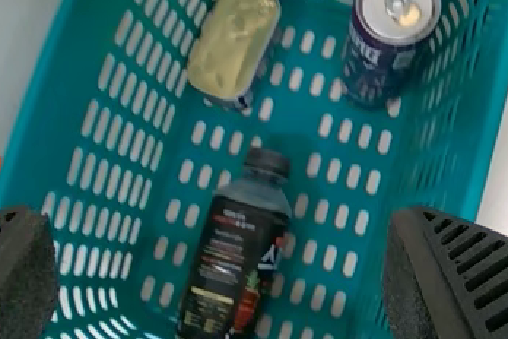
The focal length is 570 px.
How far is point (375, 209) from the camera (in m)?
0.495
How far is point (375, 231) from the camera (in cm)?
48.9
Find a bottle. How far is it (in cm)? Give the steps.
Location: (232, 254)
Opposite edges: (200, 239), (277, 263)
Apparent size = √((277 − 200)² + (263 − 239)²) = 81 px
Real size ≈ 6.2 cm
Distance from the camera = focal length × real size ÷ apparent size = 570 × 6.2 ÷ 81 = 43.6 cm
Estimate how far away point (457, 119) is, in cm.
34.8
